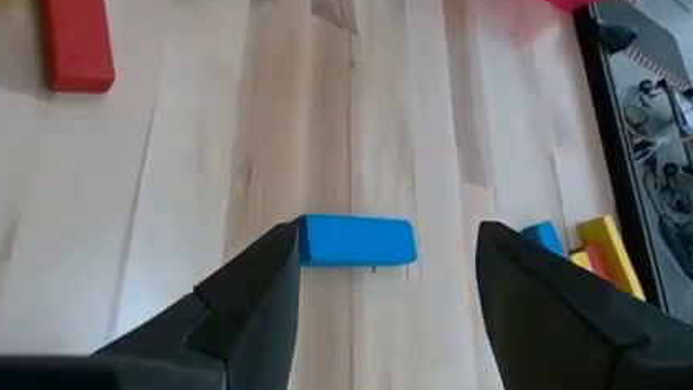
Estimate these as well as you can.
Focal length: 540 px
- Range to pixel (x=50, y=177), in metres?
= 0.216
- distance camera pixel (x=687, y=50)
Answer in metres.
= 3.537
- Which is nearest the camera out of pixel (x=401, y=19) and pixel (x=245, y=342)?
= pixel (x=245, y=342)
